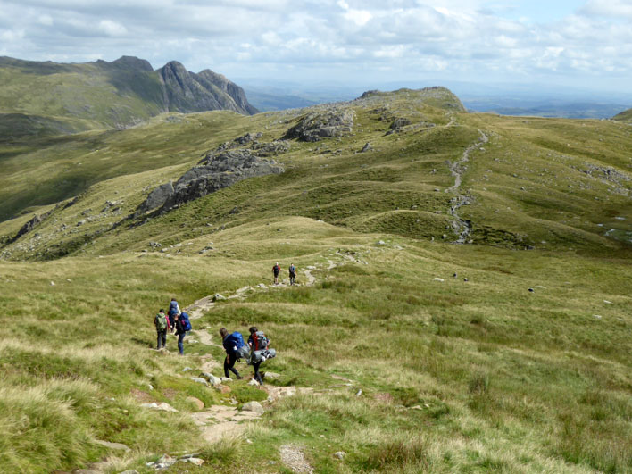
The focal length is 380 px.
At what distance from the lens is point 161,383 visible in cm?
1217

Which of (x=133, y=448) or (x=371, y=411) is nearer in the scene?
(x=133, y=448)

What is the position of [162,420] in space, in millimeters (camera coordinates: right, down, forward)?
(-3656, 4390, 8998)

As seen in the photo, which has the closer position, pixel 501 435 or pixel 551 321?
pixel 501 435

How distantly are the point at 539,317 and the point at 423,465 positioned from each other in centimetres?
2945

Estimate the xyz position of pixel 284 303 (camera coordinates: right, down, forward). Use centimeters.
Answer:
(-249, 524, 2972)

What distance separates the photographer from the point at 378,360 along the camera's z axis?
19.6 metres

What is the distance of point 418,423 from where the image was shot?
1162 centimetres

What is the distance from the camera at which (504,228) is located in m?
64.2

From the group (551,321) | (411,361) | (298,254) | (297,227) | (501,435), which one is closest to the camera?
(501,435)

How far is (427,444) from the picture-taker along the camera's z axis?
28.6 ft

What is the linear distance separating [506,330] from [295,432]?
24368 mm

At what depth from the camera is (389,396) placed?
14144 millimetres

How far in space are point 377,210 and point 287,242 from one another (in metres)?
27.0

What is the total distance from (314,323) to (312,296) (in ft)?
19.9

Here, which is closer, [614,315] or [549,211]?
[614,315]

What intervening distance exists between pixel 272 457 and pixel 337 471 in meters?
1.32

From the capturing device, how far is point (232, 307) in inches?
1112

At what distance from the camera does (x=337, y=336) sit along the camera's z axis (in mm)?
24025

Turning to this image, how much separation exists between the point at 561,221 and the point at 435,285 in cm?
4309

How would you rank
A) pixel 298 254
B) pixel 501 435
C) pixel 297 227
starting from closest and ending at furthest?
pixel 501 435 < pixel 298 254 < pixel 297 227

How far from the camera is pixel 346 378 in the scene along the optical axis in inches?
633

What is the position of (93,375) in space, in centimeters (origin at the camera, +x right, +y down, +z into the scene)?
(-613, 381, 1032)
